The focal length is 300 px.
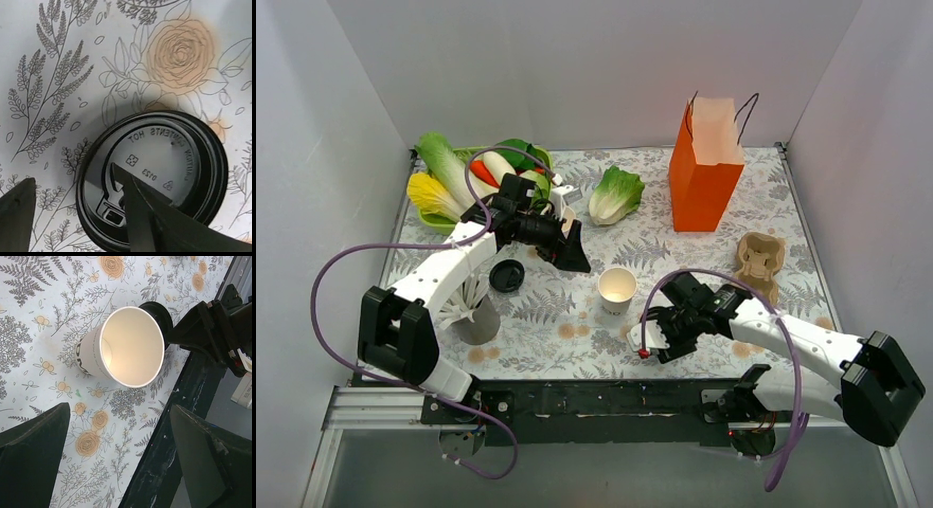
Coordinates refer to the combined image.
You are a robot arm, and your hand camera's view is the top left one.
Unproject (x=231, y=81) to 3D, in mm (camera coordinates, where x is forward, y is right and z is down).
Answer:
(186, 61, -26)

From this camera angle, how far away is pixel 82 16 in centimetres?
14.9

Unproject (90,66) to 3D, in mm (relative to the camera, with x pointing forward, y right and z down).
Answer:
(158, -19, -31)

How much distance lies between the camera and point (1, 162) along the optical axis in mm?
161

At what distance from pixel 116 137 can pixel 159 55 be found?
0.051 meters

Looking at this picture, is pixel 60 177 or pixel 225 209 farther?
pixel 225 209

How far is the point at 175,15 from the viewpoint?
0.163 metres

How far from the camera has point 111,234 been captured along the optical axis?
181mm

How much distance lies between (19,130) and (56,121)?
0.021 metres

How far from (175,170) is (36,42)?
0.111 m

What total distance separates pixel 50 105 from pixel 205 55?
9.0 centimetres

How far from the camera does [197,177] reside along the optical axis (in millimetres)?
198

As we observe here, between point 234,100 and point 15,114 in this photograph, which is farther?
point 234,100

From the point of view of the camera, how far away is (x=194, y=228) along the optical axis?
0.088 metres

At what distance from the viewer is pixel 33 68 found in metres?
0.150

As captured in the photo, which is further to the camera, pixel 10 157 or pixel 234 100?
pixel 234 100

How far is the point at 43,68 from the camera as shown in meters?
0.151

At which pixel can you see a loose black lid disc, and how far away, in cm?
(154,177), 18.8 cm
